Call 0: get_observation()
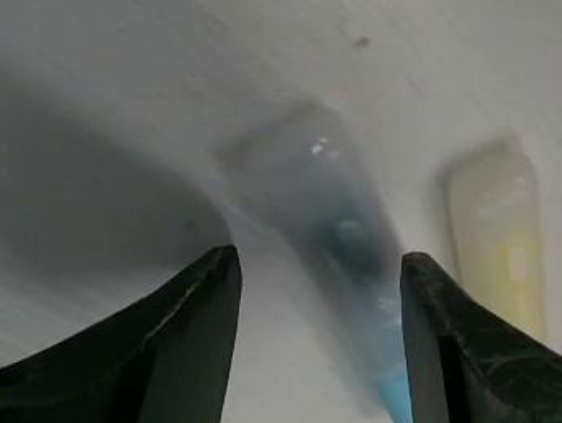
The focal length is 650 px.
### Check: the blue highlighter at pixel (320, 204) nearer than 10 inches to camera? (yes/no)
Yes.

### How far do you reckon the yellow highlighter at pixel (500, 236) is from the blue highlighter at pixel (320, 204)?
2.2 inches.

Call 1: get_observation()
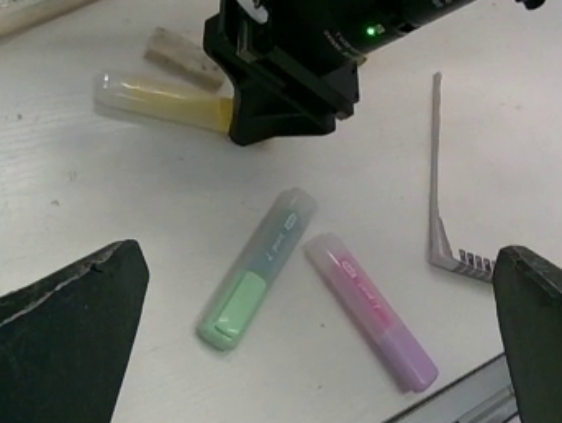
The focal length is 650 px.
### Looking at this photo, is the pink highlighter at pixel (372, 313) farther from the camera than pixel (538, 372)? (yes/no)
Yes.

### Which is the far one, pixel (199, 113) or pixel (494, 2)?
Pixel (494, 2).

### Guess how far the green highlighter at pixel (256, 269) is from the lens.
15.4 inches.

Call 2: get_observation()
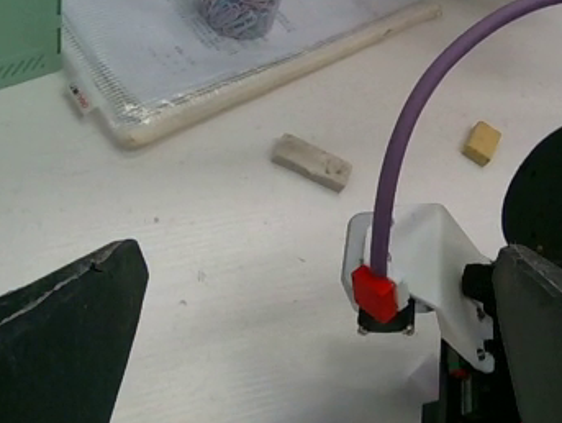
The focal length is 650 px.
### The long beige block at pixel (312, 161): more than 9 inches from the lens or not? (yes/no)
Yes.

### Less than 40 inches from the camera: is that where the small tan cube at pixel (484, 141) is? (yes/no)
Yes.

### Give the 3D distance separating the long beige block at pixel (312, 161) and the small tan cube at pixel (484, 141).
6.0 inches.

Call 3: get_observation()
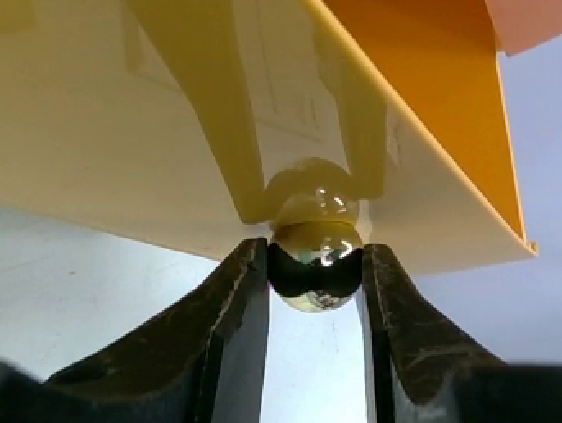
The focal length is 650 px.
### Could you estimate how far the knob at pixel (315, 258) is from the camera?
5.6 inches.

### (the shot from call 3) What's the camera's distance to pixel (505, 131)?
9.3 inches.

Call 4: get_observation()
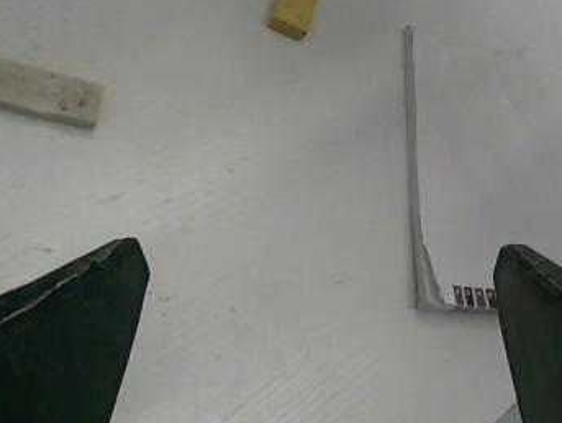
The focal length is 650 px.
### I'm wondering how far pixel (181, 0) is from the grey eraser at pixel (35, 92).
3.9 inches.

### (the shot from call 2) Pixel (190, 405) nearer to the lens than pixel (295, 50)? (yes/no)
Yes.

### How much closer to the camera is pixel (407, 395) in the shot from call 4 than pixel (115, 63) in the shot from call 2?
3.7 inches.

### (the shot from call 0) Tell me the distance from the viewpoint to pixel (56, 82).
5.0 inches.

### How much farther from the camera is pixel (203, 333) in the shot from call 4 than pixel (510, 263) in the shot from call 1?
7.2 inches.

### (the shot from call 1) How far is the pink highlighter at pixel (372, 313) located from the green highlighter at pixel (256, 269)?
3.3 inches.

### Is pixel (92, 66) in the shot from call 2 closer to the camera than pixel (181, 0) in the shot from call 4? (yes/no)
No.

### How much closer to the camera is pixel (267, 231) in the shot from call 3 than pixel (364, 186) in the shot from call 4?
8.2 inches.

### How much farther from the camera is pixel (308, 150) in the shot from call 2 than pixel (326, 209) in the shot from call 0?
11.3 inches.

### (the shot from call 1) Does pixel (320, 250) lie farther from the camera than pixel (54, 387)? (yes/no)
Yes.

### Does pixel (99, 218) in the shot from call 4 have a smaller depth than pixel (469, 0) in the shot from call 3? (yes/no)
No.

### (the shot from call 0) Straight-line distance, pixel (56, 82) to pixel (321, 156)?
2.4 inches.

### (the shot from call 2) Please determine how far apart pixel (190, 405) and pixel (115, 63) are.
9.0 inches.

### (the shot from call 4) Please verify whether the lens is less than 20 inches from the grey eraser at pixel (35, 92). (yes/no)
Yes.

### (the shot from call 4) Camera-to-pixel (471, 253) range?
14.6 inches.

